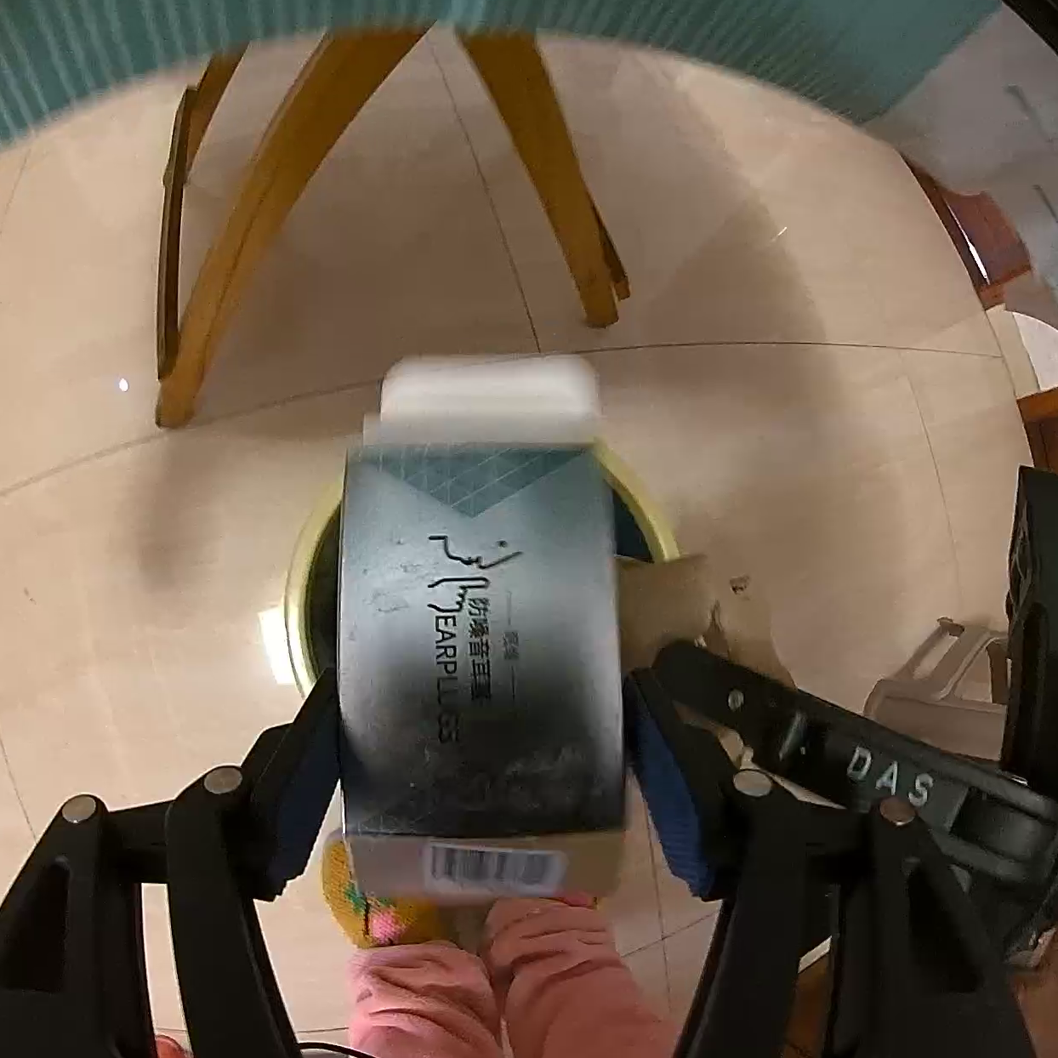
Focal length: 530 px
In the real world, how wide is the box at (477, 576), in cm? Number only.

5.4

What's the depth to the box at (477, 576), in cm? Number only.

9.8

